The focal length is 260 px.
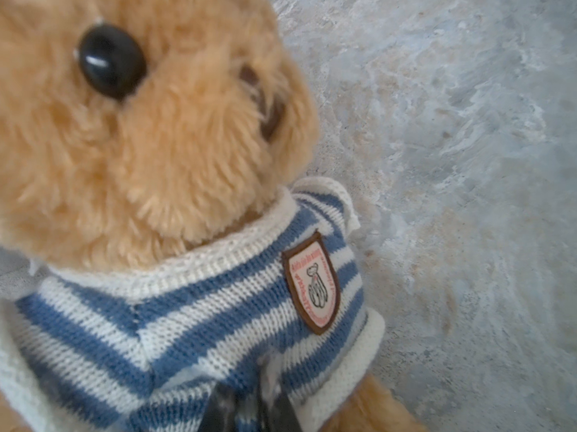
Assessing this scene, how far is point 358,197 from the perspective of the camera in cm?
19.0

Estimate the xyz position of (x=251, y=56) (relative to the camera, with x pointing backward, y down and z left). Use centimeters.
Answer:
(-7.5, -4.2, 1.1)

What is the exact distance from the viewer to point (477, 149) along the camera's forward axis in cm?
19.8

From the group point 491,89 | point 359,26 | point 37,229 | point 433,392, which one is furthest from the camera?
point 359,26

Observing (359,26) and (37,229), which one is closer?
(37,229)

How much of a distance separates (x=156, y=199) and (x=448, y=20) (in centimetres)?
26.0

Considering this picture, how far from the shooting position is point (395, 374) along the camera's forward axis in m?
0.16

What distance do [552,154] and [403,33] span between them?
0.13m

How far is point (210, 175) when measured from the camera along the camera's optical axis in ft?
0.23

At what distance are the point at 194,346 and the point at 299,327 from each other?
35 millimetres

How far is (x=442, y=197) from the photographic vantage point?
7.42 inches

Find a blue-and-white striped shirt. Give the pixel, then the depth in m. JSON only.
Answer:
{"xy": [167, 321], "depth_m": 0.077}

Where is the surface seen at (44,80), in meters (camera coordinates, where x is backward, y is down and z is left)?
(-0.057, -0.032, 0.061)

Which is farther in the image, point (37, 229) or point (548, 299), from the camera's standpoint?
point (548, 299)

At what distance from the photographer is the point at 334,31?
23.4cm

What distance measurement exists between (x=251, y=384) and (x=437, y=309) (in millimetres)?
134

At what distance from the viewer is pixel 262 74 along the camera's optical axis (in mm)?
77

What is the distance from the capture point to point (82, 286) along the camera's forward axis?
0.07 meters
